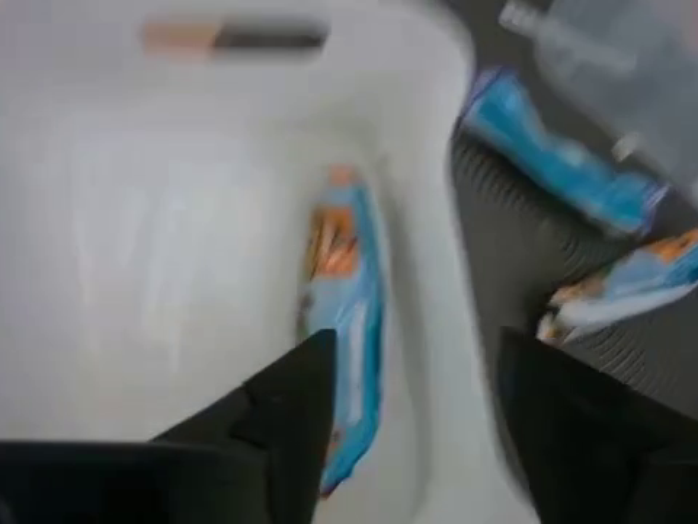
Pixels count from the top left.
As far as I can tell, point 403,283 is 19.3 centimeters from the camera.
The depth of point 573,491 is 7.2 centimeters.
Point 325,319 has a depth from the camera of 18.0 centimeters.
